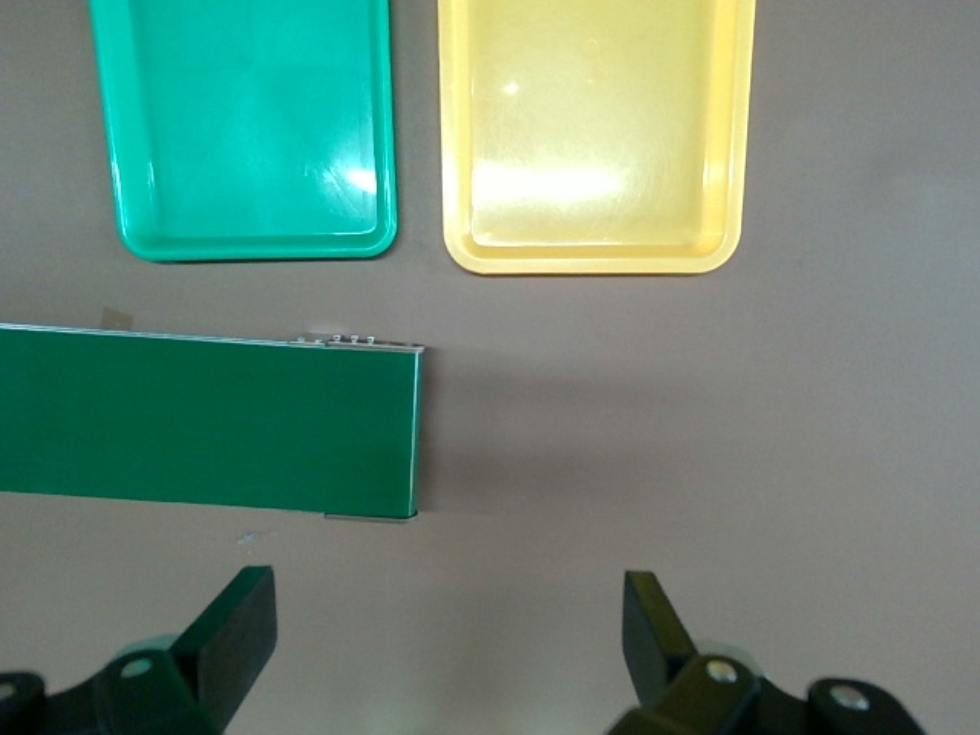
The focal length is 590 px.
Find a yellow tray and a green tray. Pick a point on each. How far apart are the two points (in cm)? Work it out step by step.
Yellow tray: at (597, 114), depth: about 52.9 cm
Green tray: at (247, 107), depth: about 53.2 cm
Offset across the image: about 31.6 cm
Depth offset = 53.2 - 52.9 = 0.3 cm
Total distance = sqrt(offset across the image^2 + depth offset^2) = sqrt(31.6^2 + 0.3^2) = 31.6 cm
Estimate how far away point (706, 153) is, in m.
0.532
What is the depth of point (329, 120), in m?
0.532
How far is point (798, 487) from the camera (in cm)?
59.0
